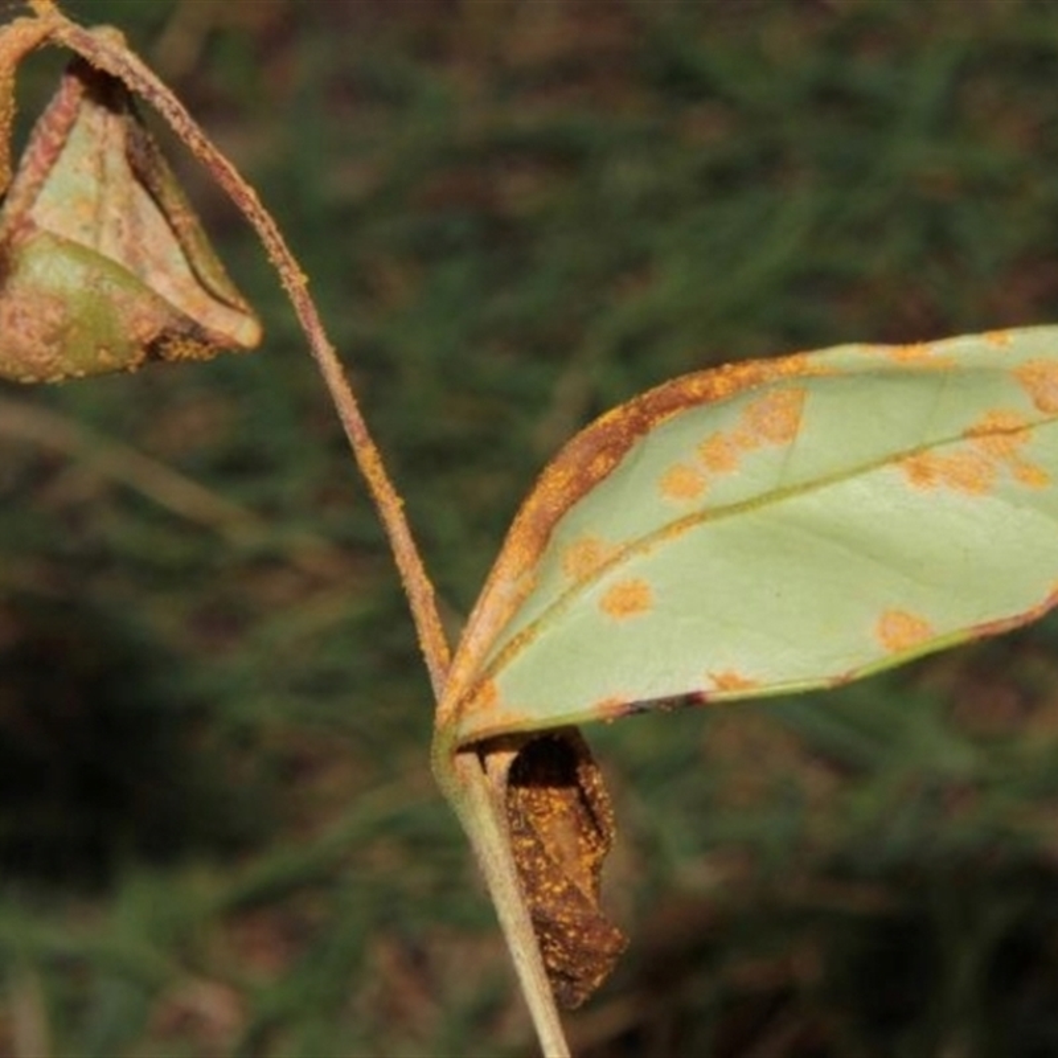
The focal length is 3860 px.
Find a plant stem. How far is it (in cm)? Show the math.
Position in the image: (306, 308)
Opposite edges: (57, 12), (443, 684)
Size in pixels = √((443 - 57)² + (684 - 12)²) = 775 px
Real size ≈ 4.4 cm
Depth = focal length × real size / size in pixels = 3860 × 4.4 / 775 = 21.9 cm
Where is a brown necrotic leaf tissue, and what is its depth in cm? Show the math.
Position in the image: (562, 860)
Opposite edges: (549, 733), (581, 1003)
Size in pixels = √((581 - 549)² + (1003 - 733)²) = 272 px
Real size ≈ 1.7 cm
Depth = focal length × real size / size in pixels = 3860 × 1.7 / 272 = 24.1 cm
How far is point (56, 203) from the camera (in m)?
0.246
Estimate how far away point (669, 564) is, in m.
0.229
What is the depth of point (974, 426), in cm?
23.2
